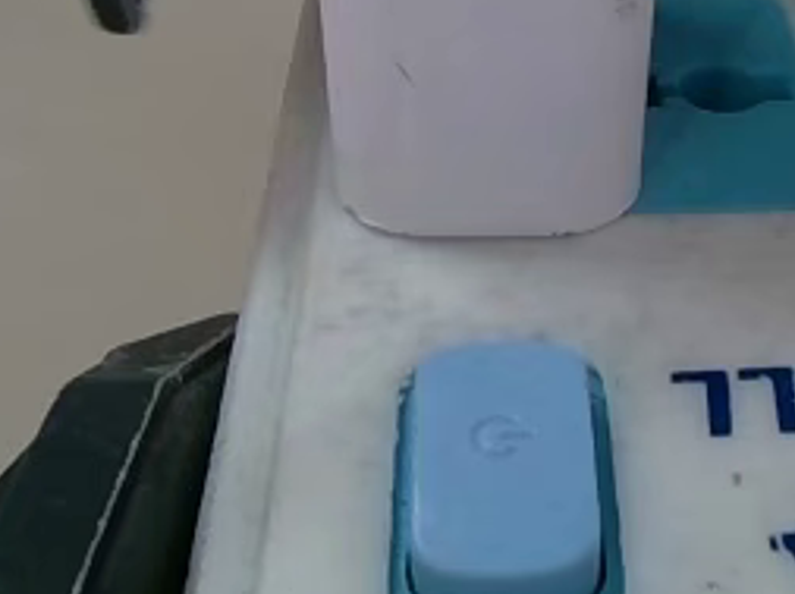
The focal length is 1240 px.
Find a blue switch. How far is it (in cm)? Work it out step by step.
Pixel: (504, 476)
Endpoints: (400, 484), (608, 484)
Size in pixels = 608 - 400 = 208 px
Real size ~ 1.2 cm
Distance = focal length * real size / size in pixels = 1240 * 1.2 / 208 = 7.2 cm
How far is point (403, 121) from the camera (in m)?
0.083
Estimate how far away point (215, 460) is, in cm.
7.6
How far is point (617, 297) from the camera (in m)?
0.085
